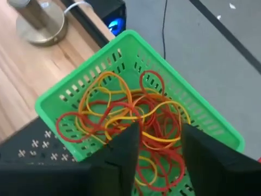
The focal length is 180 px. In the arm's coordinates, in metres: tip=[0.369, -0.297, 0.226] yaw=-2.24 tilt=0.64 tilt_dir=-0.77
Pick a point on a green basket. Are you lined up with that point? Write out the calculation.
Green basket: at (67, 89)
Spot straight below the gripper: (152, 137)
Error right in the image ~ -0.080 m
Error up in the image ~ 0.041 m
Image right, in the arm's axes = (cos(yaw), sin(yaw)) = (cos(-2.24), sin(-2.24)) = (-0.620, -0.784)
Image up, in the arm's axes = (-sin(yaw), cos(yaw)) = (0.784, -0.620)
Move = error right * image right + error up * image up = -0.080 * (-0.620, -0.784) + 0.041 * (0.784, -0.620) = (0.082, 0.037) m
Goal = tip + move = (0.369, -0.297) + (0.082, 0.037) = (0.451, -0.260) m
Distance to move = sqrt(0.082**2 + 0.037**2) = 0.090 m
Lined up (within 0.02 m)? 0.090 >= 0.02, so no
